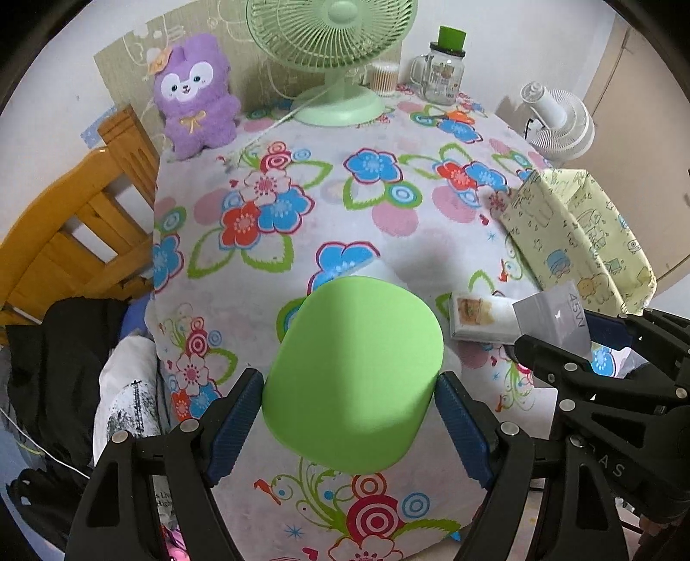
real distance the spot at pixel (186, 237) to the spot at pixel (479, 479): 36.4 cm
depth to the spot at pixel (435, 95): 40.6 cm
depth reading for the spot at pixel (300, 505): 18.3 cm
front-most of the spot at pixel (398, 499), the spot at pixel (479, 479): the spot at pixel (479, 479)
